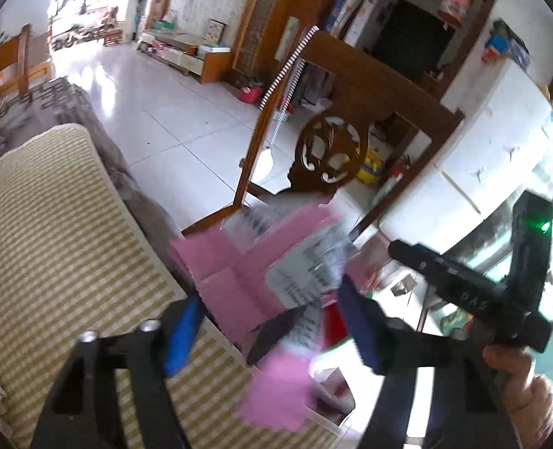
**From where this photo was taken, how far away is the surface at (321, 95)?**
Approximately 260.4 cm

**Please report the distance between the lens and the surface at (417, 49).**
Approximately 226.0 cm

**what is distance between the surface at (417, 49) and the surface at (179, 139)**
Approximately 363.2 cm

